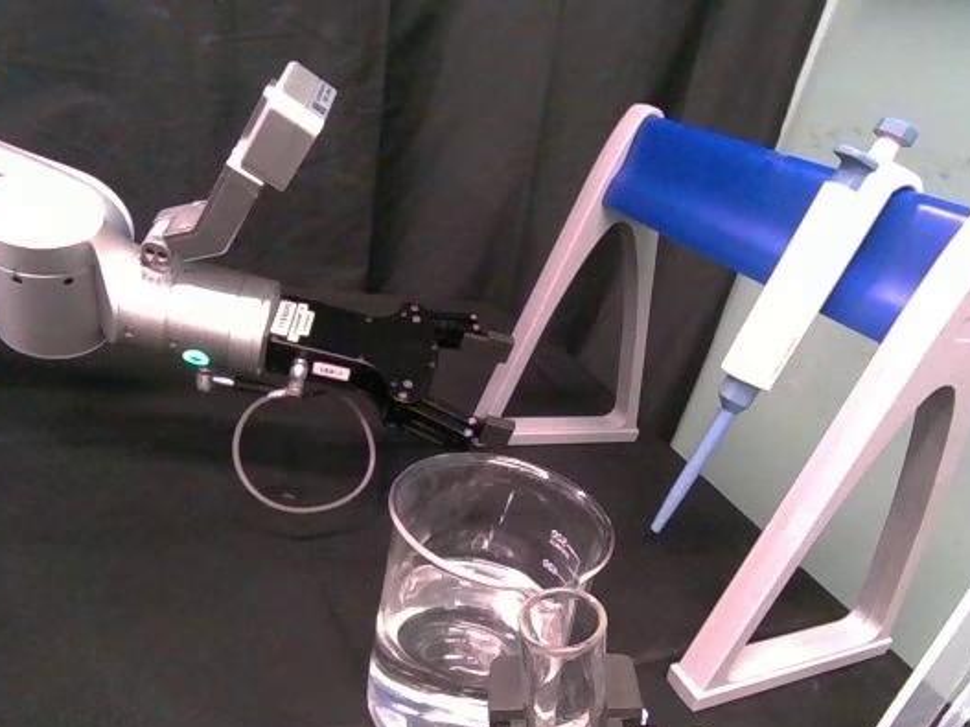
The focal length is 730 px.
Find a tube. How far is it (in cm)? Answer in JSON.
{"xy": [564, 621], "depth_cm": 14.2}
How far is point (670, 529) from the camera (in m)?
0.558
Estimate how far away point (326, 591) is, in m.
0.409
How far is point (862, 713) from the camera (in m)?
0.419
